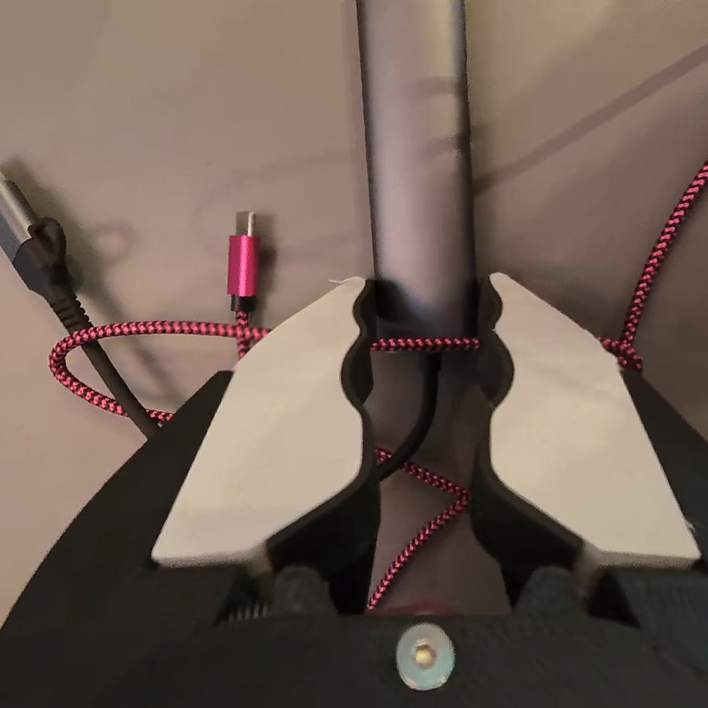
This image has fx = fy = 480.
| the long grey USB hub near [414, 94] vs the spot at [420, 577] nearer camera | the long grey USB hub near [414, 94] |
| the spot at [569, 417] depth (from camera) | 7.8 cm |
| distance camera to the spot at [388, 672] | 5.0 cm |
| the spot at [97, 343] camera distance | 15.5 cm |
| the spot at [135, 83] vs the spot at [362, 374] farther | the spot at [135, 83] |
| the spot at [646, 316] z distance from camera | 13.2 cm |
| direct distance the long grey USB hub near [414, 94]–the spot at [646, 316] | 9.2 cm |
